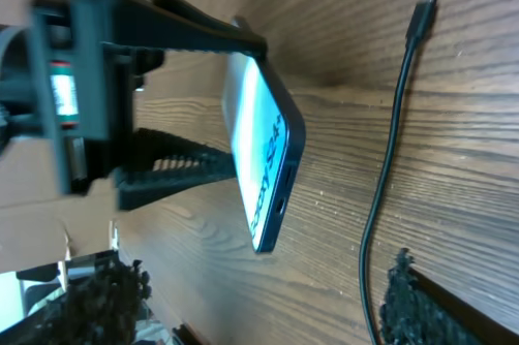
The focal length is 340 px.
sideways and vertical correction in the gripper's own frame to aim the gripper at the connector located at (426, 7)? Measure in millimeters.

right: 89 mm, then up: 70 mm

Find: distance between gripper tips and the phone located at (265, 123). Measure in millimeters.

73 mm

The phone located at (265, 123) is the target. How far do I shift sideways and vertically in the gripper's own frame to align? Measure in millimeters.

left: 1 mm, then up: 24 mm

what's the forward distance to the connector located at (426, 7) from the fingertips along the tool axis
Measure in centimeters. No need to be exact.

13 cm

